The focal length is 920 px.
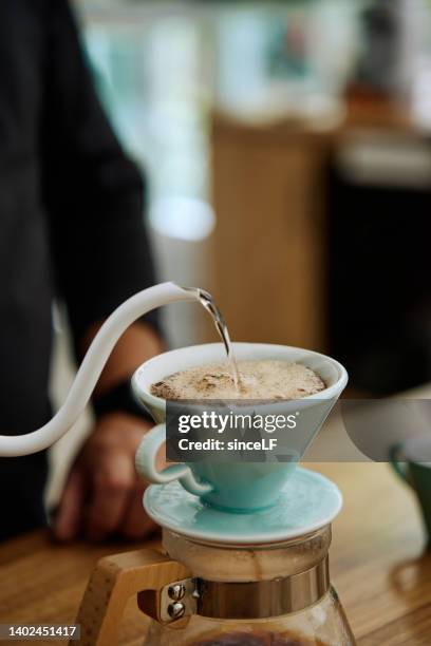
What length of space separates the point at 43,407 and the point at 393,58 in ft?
8.88

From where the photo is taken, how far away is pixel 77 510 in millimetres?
905

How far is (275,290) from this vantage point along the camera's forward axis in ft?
11.1

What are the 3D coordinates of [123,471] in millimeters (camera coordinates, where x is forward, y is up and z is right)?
(905, -146, -91)

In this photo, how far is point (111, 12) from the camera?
3.95 m

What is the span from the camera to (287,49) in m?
4.02

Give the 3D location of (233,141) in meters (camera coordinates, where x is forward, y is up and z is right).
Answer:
(3.40, 0.67, 0.07)

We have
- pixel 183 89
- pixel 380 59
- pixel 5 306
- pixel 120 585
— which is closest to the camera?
pixel 120 585

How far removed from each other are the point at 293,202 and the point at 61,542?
2547 millimetres

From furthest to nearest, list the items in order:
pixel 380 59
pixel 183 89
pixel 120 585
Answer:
pixel 183 89 → pixel 380 59 → pixel 120 585

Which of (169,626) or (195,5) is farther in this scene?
(195,5)

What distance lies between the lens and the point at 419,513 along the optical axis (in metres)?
0.87

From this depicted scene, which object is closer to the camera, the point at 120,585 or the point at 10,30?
the point at 120,585

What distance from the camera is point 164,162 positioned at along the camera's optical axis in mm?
4312

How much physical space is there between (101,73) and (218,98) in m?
0.52

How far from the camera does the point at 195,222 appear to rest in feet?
13.8

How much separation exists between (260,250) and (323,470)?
247 cm

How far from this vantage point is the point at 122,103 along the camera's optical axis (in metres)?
4.16

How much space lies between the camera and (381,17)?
345 cm

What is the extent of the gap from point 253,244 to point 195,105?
1095 mm

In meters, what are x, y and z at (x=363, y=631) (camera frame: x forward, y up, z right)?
(0.70, -0.24, 0.11)

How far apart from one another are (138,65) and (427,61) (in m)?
1.29

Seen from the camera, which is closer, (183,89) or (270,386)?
(270,386)
